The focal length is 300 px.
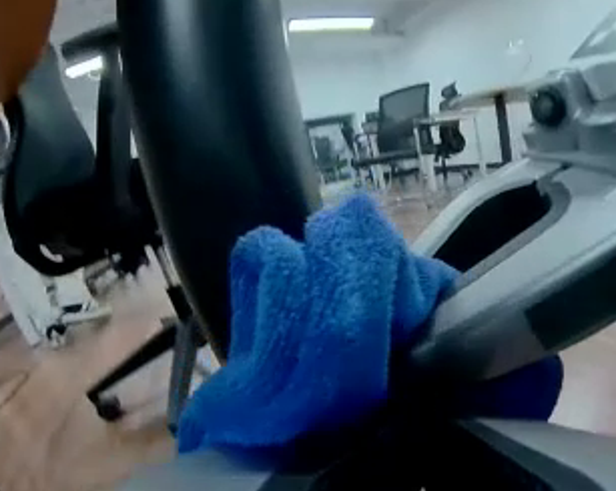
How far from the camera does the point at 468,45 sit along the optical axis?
3222 millimetres

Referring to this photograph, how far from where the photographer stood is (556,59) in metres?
2.11

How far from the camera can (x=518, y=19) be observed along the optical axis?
2.36m

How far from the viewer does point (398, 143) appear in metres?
2.52

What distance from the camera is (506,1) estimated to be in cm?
240.2

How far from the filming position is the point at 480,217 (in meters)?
0.12

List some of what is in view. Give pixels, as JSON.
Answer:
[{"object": "pole", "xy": [193, 67]}, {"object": "cloth", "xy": [316, 329]}]

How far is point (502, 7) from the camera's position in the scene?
2490mm

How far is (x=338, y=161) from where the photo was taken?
6.04 meters
